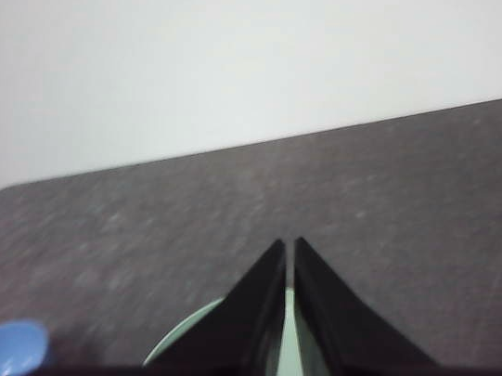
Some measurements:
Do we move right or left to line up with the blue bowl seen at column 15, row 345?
left
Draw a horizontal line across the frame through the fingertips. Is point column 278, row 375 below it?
yes
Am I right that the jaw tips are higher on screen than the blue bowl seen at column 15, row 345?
yes
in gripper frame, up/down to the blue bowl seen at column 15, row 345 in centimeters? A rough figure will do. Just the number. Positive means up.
-26
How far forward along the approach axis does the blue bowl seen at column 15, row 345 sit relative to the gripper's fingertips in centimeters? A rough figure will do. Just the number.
22
